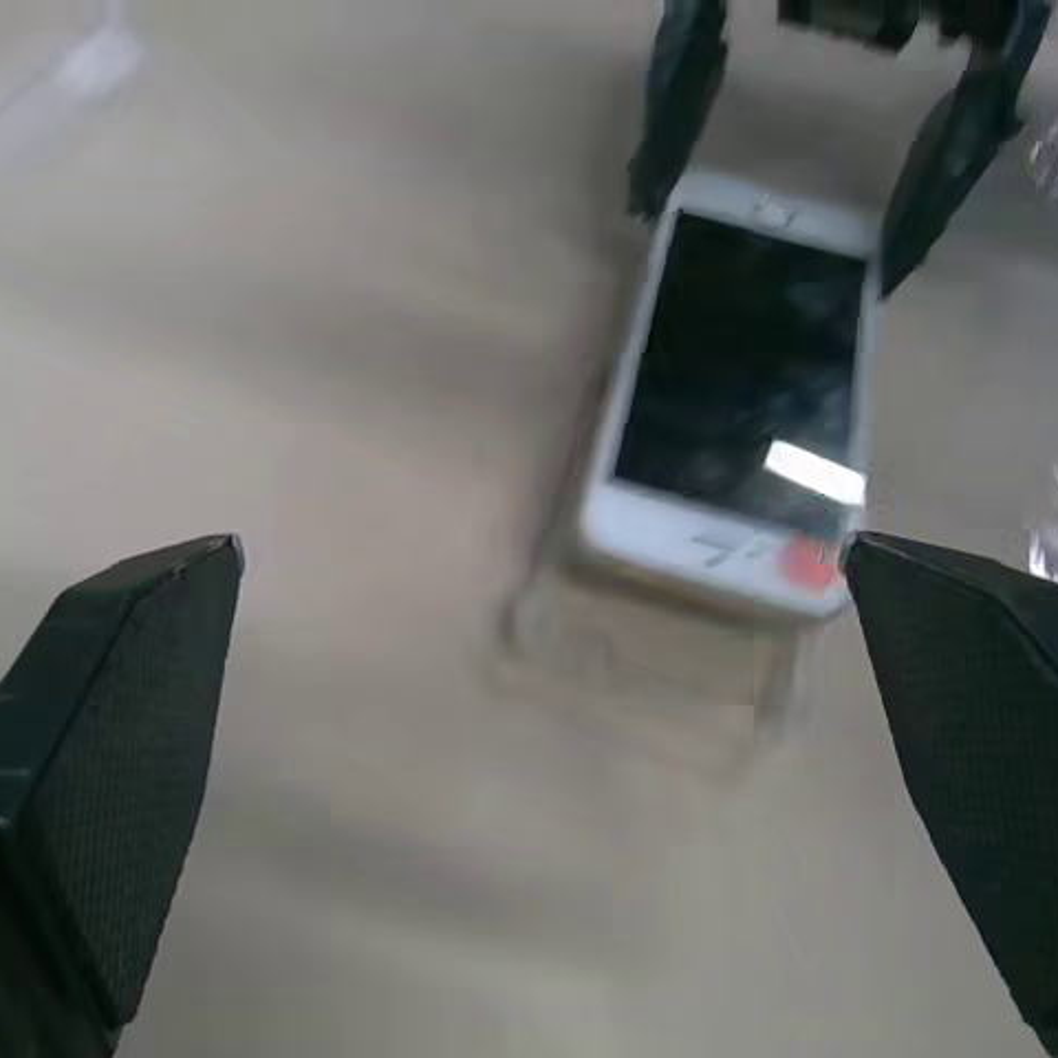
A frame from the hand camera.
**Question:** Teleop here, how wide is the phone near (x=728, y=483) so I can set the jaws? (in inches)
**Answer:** 2.3 inches

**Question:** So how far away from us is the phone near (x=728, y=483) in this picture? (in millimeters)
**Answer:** 187 millimeters

